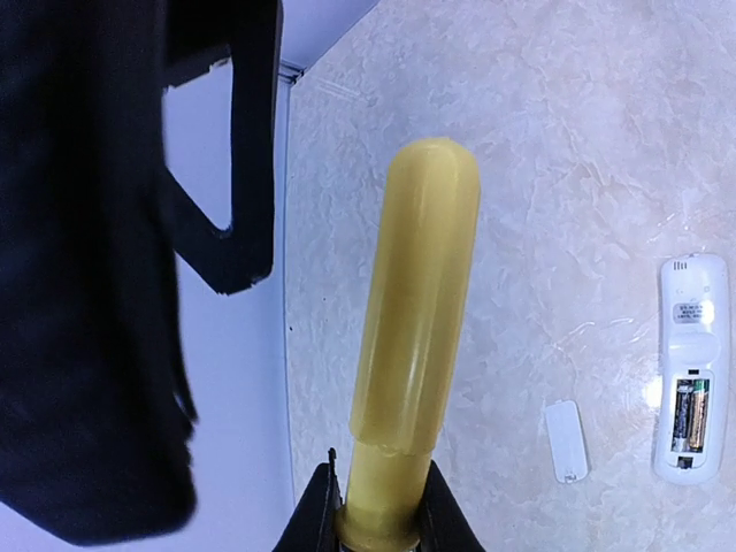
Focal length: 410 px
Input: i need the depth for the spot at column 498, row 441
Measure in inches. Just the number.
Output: 12.2
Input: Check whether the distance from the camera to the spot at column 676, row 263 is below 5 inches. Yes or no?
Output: no
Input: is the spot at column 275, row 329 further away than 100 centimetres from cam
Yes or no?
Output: no
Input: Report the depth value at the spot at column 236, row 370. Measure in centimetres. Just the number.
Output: 60.0
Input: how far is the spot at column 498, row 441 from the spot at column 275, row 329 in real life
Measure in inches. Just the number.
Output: 17.2
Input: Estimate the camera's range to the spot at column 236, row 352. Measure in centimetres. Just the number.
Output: 60.7
